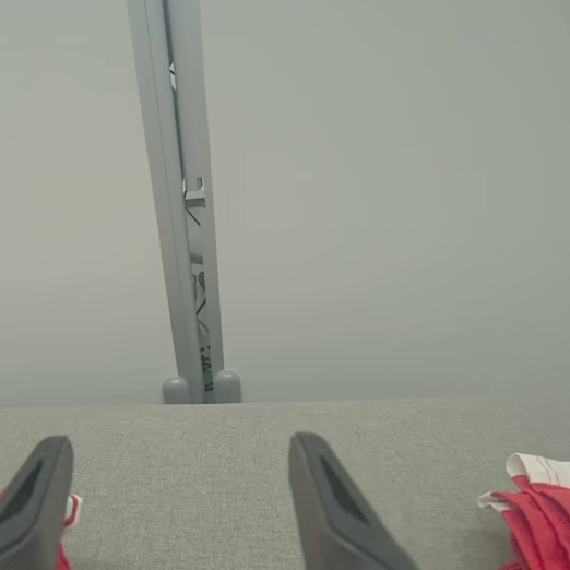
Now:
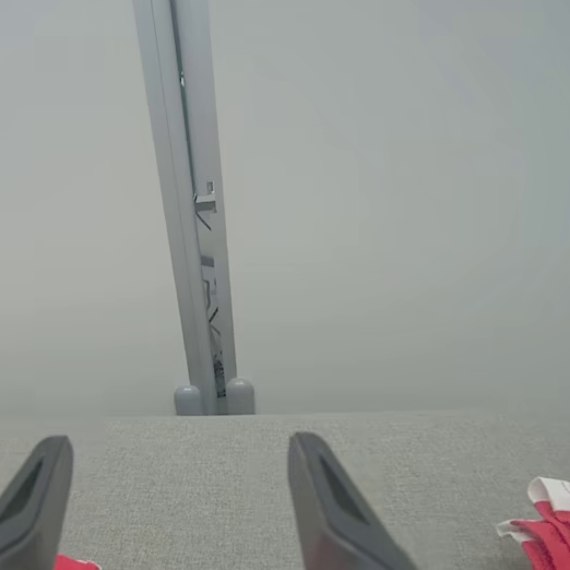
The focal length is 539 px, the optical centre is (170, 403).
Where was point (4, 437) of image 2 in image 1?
[1, 424]
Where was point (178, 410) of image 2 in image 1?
[166, 398]
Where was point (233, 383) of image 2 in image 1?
[220, 376]
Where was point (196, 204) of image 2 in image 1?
[185, 201]
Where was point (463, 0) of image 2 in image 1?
[445, 6]
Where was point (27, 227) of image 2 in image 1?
[18, 219]
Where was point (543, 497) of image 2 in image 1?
[520, 471]
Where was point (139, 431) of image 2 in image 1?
[134, 418]
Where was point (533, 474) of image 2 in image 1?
[510, 452]
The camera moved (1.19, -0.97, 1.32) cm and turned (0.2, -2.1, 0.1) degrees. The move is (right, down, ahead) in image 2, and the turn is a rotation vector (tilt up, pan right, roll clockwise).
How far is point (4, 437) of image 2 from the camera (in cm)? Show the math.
Same point in image 1: (1, 424)
Lens distortion: small
Corrected for the turn = (1, 424) rotated by (-0.2, 2.1, -0.1) degrees = (22, 426)
Parallax in x = 22 - 4 = 18 px
Pixels from centre = 22 - 170 = -148 px
Depth = (focal length × move right - pixels from centre × move ahead) / parallax = (539 × 1.19 - (-148) × 1.32) / 18 = (641.41 - (-195.36)) / 18 = 836.77 / 18 = 46.5 cm
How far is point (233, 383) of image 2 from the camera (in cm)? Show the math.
Same point in image 1: (220, 376)
Lens distortion: small
Corrected for the turn = (220, 376) rotated by (-0.2, 2.1, -0.1) degrees = (240, 378)
Parallax in x = 240 - 233 = 7 px, too small to triangulate
Estimated depth ≈ 75.5 cm
